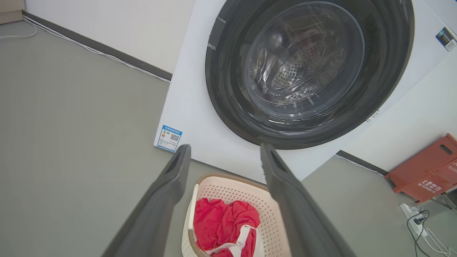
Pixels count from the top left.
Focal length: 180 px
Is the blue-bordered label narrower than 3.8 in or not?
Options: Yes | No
Yes

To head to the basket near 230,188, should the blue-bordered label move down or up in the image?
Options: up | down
down

